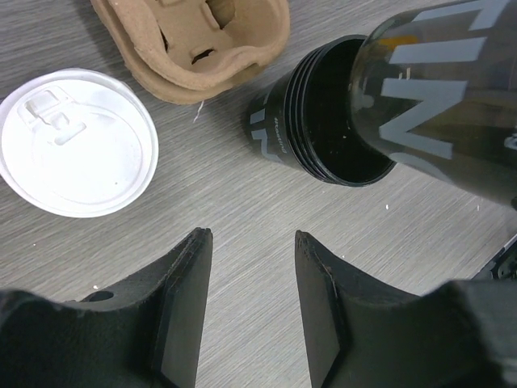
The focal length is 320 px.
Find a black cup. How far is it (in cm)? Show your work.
Pixel: (296, 125)
Edge pixels: (300, 62), (327, 182)
Size in pixels = √((327 - 300)² + (182 - 62)²) = 123 px
Real size ≈ 7.2 cm
Distance from the camera = focal length × real size / size in pixels = 320 × 7.2 / 123 = 18.7 cm
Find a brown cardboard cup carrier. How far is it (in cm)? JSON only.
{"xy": [189, 50], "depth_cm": 21.6}
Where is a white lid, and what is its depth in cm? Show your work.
Pixel: (79, 139)
Edge pixels: (79, 69), (79, 217)
Size in pixels = 217 - 69 = 148 px
Real size ≈ 8.8 cm
Distance from the camera = focal length × real size / size in pixels = 320 × 8.8 / 148 = 19.0 cm
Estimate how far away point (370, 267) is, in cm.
36.7
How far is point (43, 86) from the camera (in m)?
0.169
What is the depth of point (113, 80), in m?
0.189
